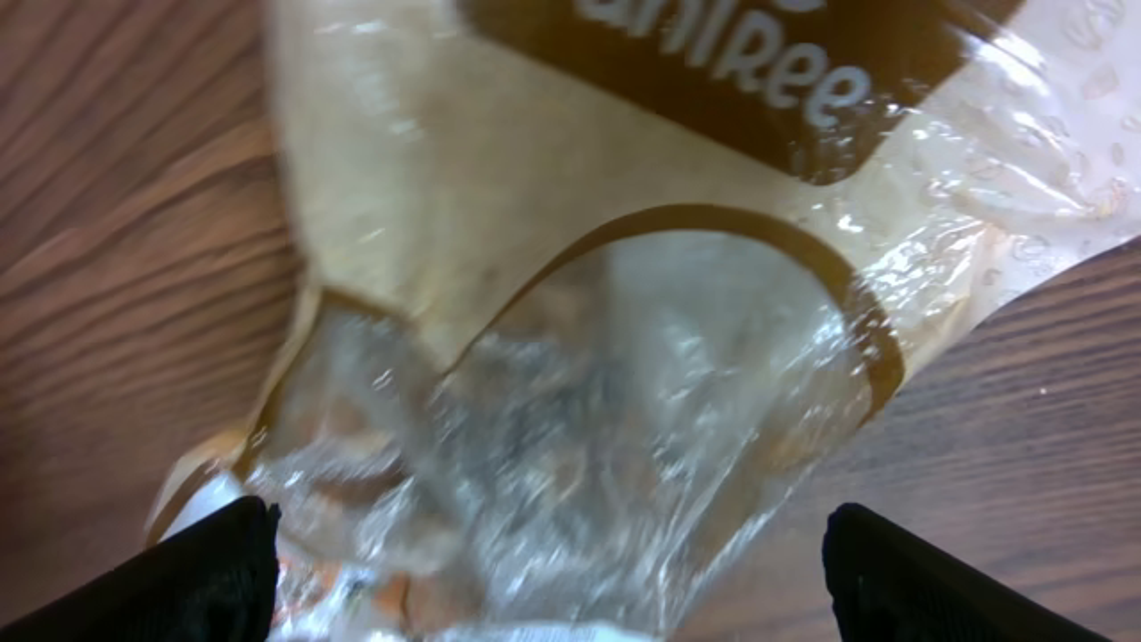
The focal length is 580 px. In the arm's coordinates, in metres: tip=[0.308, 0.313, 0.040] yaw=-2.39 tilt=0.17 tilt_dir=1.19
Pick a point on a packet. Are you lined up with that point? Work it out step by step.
Packet: at (671, 211)
Where the gripper would land: (594, 387)
Offset right in the picture ≈ 0.014 m
Offset up in the picture ≈ 0.040 m
Picture right, in the arm's axes = (cos(yaw), sin(yaw)) = (cos(-2.39), sin(-2.39)) = (-0.731, -0.683)
Picture up, in the arm's axes = (-sin(yaw), cos(yaw)) = (0.683, -0.731)
Move = offset right × picture right + offset up × picture up = 0.014 × (-0.731, -0.683) + 0.040 × (0.683, -0.731) = (0.017, -0.039) m
New position = tip + move = (0.308, 0.313) + (0.017, -0.039) = (0.325, 0.274) m
Distance to move = √(0.017² + (-0.039)²) = 0.043 m
Lined up (within 0.02 m)? 0.043 ≥ 0.02, so no
